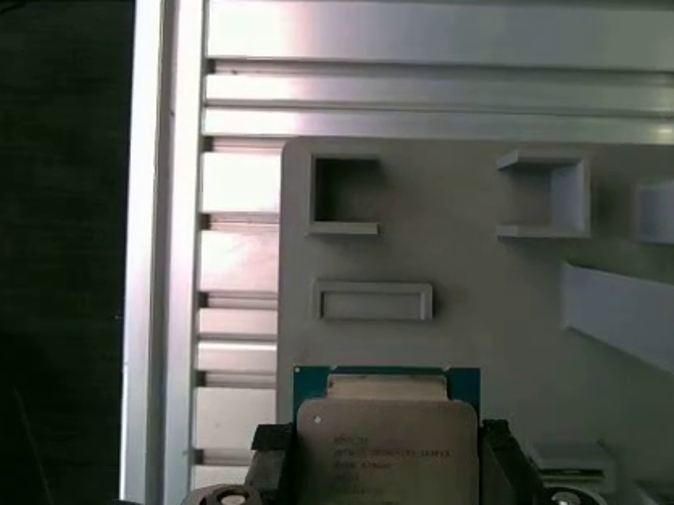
**Question:** in the image, relative to the grey plastic fixture, is the cpu left or right?
**Answer:** left

**Question:** To end up at the shallow rectangular pocket, should the grey plastic fixture be nudged left or right?
**Answer:** left

**Question:** Is the shallow rectangular pocket wider than 0.87 cm in width? Return a boolean.
**Answer:** true

